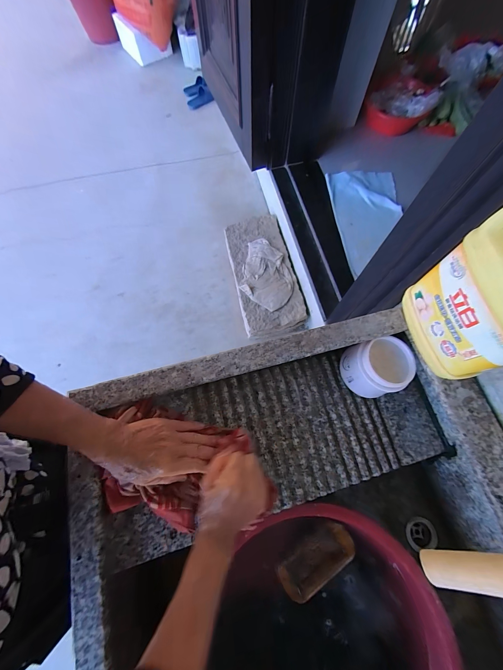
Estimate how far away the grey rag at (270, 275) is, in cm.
117.7
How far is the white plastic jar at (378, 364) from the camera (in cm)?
43.5
